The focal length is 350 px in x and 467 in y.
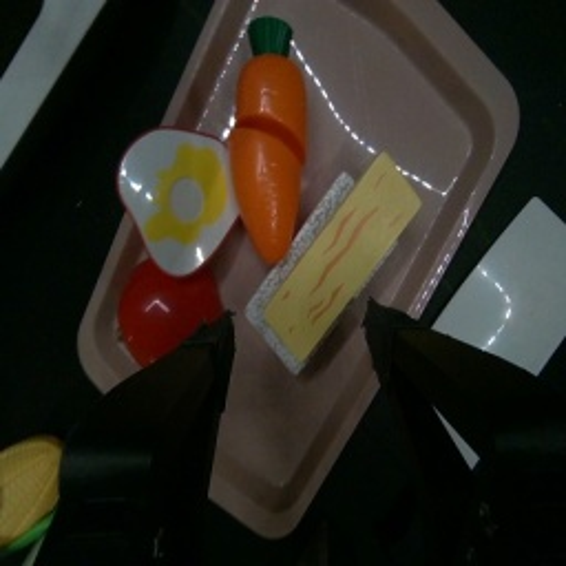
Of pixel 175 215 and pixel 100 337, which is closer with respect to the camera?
pixel 175 215

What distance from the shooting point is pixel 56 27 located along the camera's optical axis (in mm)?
153

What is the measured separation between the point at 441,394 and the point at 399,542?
13.9 centimetres

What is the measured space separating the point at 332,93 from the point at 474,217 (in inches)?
3.44

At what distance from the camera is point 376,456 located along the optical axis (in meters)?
0.192

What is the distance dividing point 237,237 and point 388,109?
92 millimetres

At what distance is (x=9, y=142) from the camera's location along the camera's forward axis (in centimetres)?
16.0

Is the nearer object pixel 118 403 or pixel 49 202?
pixel 118 403

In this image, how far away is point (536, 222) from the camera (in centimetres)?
17.6

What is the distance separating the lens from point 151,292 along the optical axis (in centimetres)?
17.1

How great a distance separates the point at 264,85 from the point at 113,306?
123mm

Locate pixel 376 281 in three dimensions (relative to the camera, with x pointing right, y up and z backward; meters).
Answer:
(0.048, 0.000, -0.181)

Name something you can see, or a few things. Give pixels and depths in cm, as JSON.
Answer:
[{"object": "egg sushi", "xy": [334, 261], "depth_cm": 14.8}, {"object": "pink tray", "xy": [476, 111], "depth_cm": 16.8}, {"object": "carrot", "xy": [270, 144], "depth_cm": 14.7}, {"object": "white card", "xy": [520, 277], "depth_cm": 17.8}, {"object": "fried egg", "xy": [182, 186], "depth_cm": 16.0}]

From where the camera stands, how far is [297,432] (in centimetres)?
19.3

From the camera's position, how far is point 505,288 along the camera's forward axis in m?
0.179

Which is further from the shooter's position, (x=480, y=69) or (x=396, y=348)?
(x=480, y=69)

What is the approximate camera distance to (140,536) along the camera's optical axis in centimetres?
6.6

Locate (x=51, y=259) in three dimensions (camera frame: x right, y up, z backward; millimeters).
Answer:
(-136, 9, -201)
